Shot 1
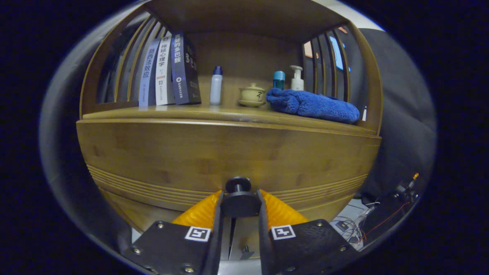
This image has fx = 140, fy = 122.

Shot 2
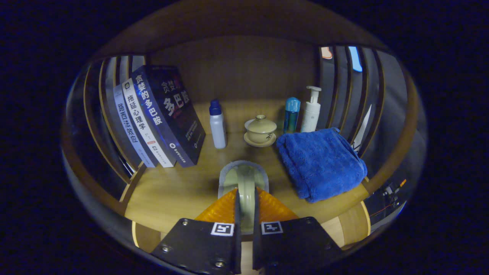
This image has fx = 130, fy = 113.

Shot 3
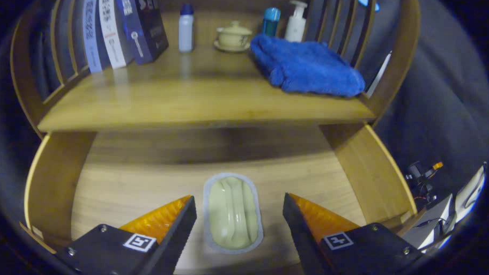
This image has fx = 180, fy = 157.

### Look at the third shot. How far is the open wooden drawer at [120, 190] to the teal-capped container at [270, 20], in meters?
0.462 meters

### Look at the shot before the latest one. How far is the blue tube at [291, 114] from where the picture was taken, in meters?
0.285 meters

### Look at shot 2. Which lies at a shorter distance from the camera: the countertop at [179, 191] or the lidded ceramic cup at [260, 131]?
the countertop

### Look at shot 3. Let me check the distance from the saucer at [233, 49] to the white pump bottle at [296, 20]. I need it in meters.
0.179 meters

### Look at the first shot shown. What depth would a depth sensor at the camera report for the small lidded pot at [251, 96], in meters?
0.363 meters

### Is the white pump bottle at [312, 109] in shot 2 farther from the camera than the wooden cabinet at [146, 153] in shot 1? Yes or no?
yes

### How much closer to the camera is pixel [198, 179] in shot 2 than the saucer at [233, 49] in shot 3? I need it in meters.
0.095 meters

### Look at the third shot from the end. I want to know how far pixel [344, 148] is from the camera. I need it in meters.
0.155 meters

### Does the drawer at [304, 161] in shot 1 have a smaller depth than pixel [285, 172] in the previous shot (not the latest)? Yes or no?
yes

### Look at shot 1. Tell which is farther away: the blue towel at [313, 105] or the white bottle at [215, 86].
the white bottle

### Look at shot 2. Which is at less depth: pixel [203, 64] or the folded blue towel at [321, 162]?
the folded blue towel at [321, 162]

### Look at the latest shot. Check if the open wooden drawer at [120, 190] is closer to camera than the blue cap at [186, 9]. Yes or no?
yes

